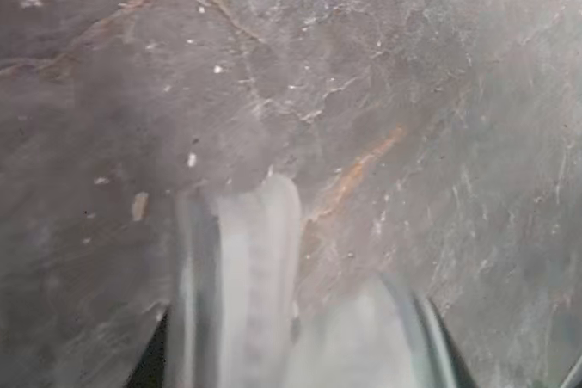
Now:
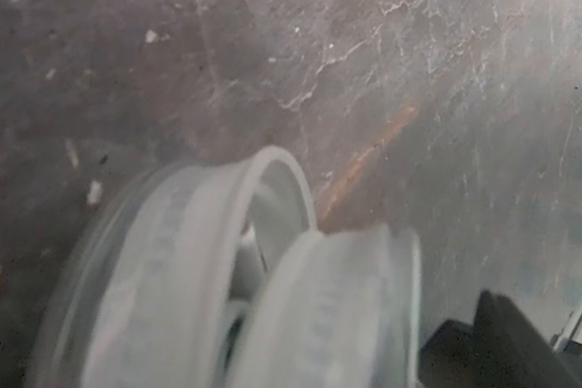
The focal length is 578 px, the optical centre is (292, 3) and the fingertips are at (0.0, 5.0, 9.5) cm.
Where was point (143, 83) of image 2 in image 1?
[214, 97]
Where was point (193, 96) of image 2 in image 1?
[244, 107]
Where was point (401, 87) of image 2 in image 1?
[389, 112]
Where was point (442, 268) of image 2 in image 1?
[442, 262]
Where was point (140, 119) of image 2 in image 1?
[214, 118]
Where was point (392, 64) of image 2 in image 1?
[381, 95]
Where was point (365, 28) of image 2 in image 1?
[357, 68]
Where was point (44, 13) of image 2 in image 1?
[163, 55]
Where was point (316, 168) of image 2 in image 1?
[328, 165]
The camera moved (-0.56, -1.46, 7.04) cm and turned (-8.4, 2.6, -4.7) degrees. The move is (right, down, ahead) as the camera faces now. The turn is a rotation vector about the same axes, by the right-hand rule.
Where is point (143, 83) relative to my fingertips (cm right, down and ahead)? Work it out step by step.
In image 1: (214, 97)
Lens distortion: small
With the camera's turn undone = (214, 97) rotated by (8.4, -2.6, 4.7) degrees = (184, 4)
Disparity in y = 4 - 83 = -79 px
Pixels from centre = 4 - 3 = 1 px
Depth = (focal length * move down - pixels from centre * move ahead) / disparity = (578 * (-1.46) - 1 * 7.04) / (-79) = (-843.88 - 7.04) / (-79) = -850.92 / (-79) = 10.8 cm
Right of the camera = (x - centre x) * depth / focal length = (143 - 292) * 10.8 / 578 = -2.8 cm
Down from the camera = (y - centre y) * depth / focal length = (83 - 3) * 10.8 / 578 = 1.5 cm
Offset = (right, down, depth) - fingertips = (-2.8, 1.5, 10.8) - (0.0, 5.0, 9.5) = (-2.8, -3.5, 1.3) cm
Is that point where the fingertips would close? no
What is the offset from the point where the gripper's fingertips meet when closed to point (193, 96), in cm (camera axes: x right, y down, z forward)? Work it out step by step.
In image 1: (244, 107)
Lens distortion: small
With the camera's turn undone = (244, 107) rotated by (8.4, -2.6, 4.7) degrees = (214, 16)
Disparity in y = 16 - 96 = -80 px
Pixels from centre = 16 - 3 = 13 px
Depth = (focal length * move down - pixels from centre * move ahead) / disparity = (578 * (-1.46) - 13 * 7.04) / (-80) = (-843.88 - 91.52) / (-80) = -935.4 / (-80) = 11.7 cm
Right of the camera = (x - centre x) * depth / focal length = (193 - 292) * 11.7 / 578 = -2.0 cm
Down from the camera = (y - centre y) * depth / focal length = (96 - 3) * 11.7 / 578 = 1.9 cm
Offset = (right, down, depth) - fingertips = (-2.0, 1.9, 11.7) - (0.0, 5.0, 9.5) = (-2.0, -3.1, 2.2) cm
Is that point where the fingertips would close? no
